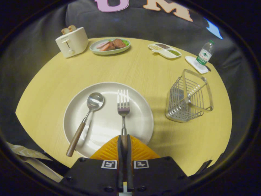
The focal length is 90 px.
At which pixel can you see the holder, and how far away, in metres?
[190,96], 0.232 metres

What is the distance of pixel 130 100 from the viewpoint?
23.5cm

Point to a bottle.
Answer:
[205,54]

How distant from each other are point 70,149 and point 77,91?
20.8cm

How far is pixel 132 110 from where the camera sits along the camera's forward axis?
0.222 meters

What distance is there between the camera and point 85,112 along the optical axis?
0.211 metres

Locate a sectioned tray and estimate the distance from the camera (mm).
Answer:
[164,50], 386 mm

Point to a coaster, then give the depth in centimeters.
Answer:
[195,64], 35.3 centimeters

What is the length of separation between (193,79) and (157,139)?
1.027 feet

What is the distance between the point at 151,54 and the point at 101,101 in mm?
337

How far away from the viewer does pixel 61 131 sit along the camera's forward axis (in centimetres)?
18.4

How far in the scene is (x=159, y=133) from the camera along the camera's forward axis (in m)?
0.203

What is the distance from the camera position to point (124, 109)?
0.172m

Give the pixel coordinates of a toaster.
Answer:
(72, 41)

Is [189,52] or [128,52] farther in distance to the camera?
[189,52]

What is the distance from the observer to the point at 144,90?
0.267 m

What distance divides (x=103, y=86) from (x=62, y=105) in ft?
0.517

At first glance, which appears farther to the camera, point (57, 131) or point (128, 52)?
point (128, 52)

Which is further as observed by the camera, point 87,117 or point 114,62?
point 114,62

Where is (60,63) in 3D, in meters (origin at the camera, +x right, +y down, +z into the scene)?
(-0.390, -0.231, 0.348)

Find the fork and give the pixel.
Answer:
[123, 105]

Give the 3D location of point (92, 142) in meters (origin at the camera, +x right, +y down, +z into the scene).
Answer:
(-0.090, 0.122, 0.175)

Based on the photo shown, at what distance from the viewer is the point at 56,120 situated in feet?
0.656
